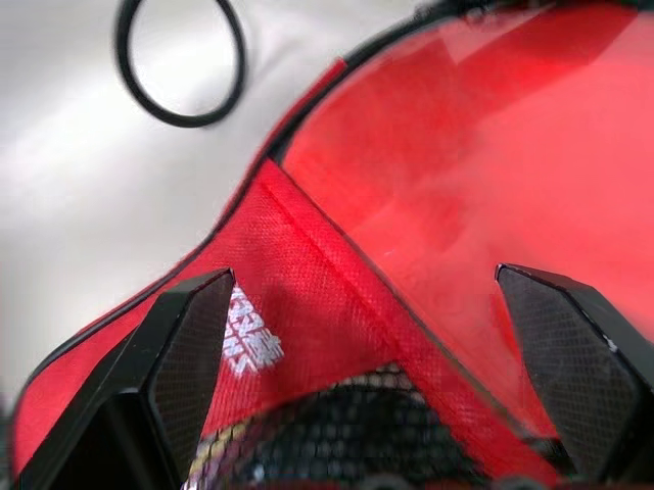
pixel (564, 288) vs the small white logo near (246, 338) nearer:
Pixel (564, 288).
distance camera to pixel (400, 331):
0.109 metres.
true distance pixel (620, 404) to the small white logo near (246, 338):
0.087 metres.
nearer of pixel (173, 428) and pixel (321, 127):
Pixel (173, 428).
